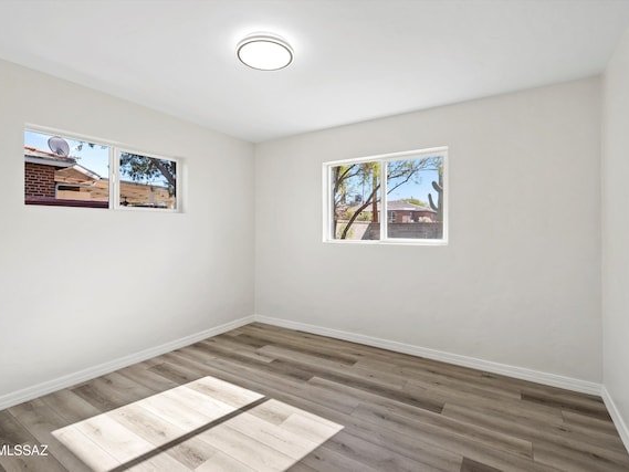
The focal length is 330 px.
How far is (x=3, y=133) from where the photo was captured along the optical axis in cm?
240

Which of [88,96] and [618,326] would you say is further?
[88,96]

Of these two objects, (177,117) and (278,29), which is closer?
(278,29)

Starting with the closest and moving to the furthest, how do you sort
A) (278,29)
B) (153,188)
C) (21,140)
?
1. (278,29)
2. (21,140)
3. (153,188)

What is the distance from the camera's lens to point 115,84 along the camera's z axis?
2833mm

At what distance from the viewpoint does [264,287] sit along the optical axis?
4715 millimetres

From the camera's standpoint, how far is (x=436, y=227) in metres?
3.54

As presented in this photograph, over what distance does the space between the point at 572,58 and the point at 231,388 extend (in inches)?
145

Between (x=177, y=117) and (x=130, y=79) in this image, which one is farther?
(x=177, y=117)

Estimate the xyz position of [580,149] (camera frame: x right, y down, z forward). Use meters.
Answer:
(2.20, -0.72, 2.77)

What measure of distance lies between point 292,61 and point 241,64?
1.31 ft

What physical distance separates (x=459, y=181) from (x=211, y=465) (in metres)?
3.11

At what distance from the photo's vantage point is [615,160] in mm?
2359

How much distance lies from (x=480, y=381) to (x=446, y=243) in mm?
1311

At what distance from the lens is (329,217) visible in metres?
4.30

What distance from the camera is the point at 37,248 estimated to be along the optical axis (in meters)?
2.57

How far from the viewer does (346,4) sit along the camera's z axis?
73.5 inches

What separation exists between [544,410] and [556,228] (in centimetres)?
147

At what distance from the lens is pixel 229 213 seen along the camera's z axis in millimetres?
4377

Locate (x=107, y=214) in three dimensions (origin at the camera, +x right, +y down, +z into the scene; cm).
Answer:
(-198, -20, 306)

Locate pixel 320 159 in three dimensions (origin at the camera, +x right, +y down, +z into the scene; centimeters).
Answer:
(7, -98, 421)

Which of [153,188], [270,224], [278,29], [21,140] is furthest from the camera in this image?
[270,224]

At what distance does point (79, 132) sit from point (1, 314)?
160cm
